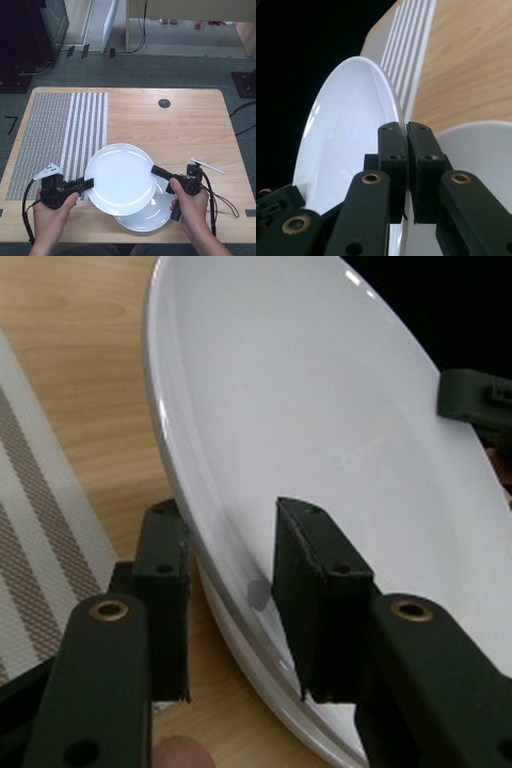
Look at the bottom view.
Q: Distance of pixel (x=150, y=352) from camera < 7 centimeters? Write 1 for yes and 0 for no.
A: 0
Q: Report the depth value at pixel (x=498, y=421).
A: 23.9 centimeters
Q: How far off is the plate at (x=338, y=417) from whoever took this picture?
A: 20.7 centimeters
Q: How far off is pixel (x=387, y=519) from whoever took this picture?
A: 20.0 centimeters
